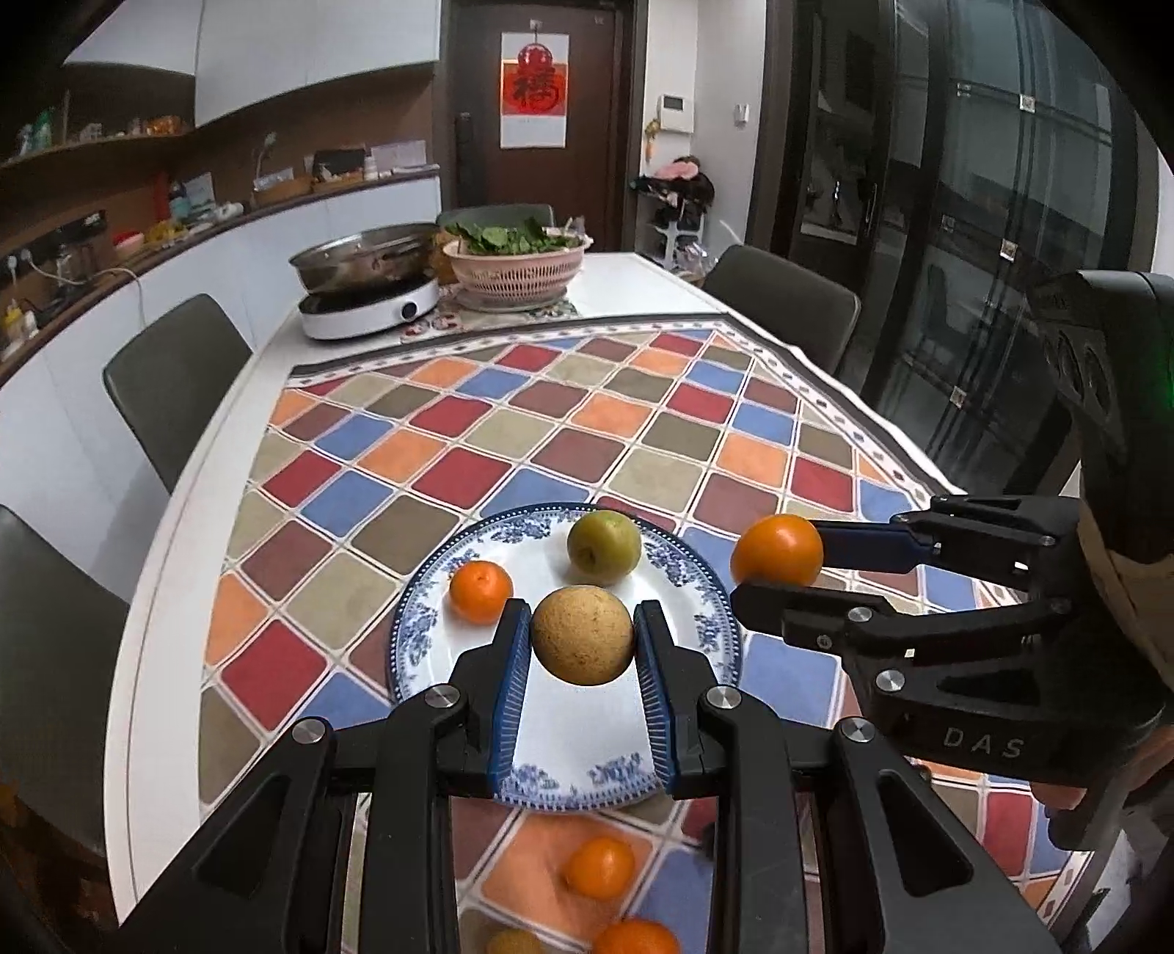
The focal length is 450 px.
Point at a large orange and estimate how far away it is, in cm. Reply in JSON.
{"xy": [780, 548], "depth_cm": 13.7}
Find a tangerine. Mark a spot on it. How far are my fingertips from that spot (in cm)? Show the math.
Where the fingertips would meet: pixel (581, 616), depth ≈ 13.1 cm
Tangerine: pixel (478, 588), depth ≈ 26.4 cm
Forward = object depth - fingertip depth = 26.4 - 13.1 = 13.3 cm
Right of the fingertips ≈ -6.2 cm
Down from the fingertips ≈ 1.9 cm
Total distance = √(forward² + right² + down²) = √(13.3² + (-6.2)² + 1.9²) = 14.8 cm
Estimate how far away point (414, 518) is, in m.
0.350
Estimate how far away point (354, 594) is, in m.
0.292
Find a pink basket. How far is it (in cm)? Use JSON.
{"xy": [503, 279], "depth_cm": 62.3}
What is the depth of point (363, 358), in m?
0.572
